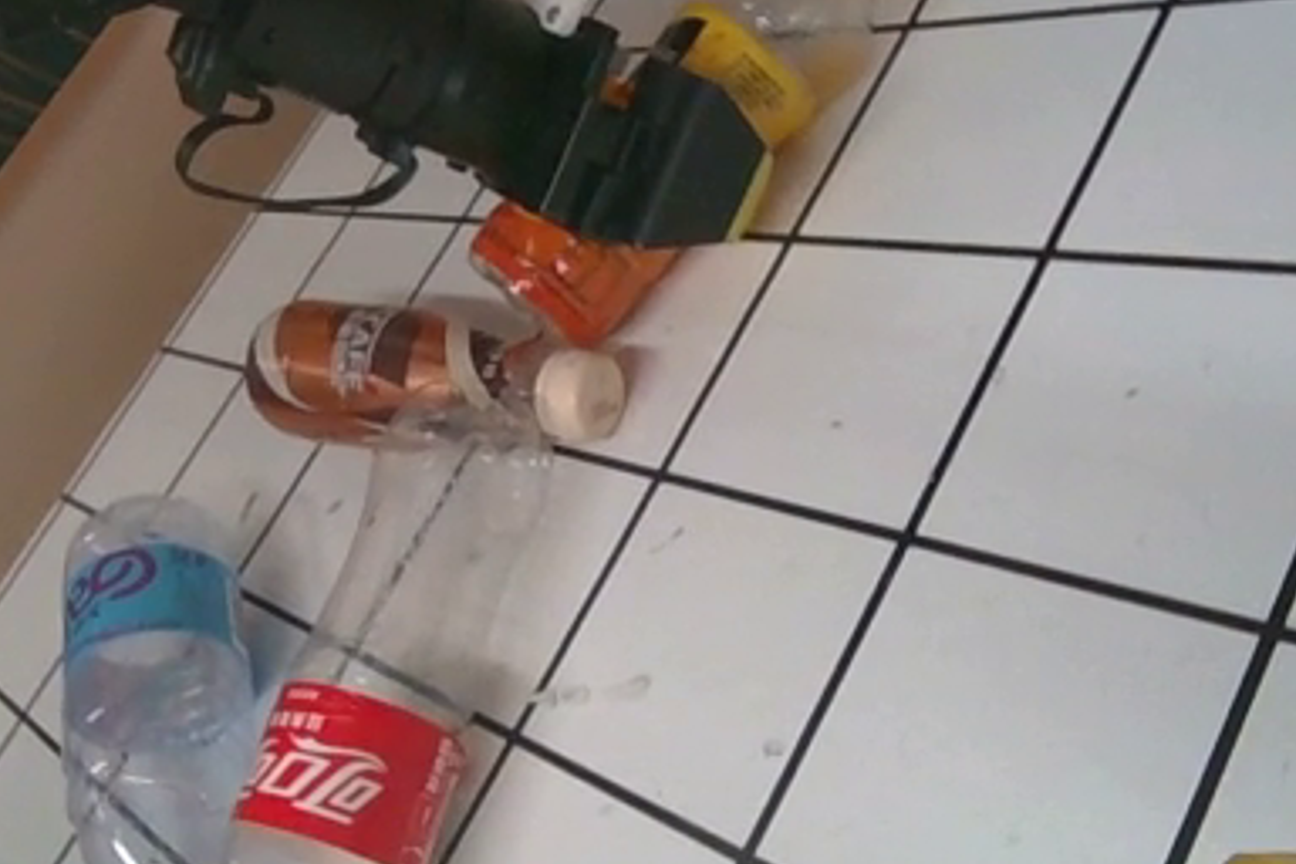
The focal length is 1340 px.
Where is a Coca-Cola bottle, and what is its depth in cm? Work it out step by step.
Pixel: (359, 764)
Endpoints: (266, 740), (442, 807)
Apparent span = sqrt((442 - 266)^2 + (807 - 740)^2) = 188 px
True span: about 5.7 cm
Distance = focal length * true span / apparent span = 1340 * 5.7 / 188 = 40.6 cm
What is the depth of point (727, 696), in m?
0.387
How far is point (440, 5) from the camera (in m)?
0.408
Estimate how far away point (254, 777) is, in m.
0.404
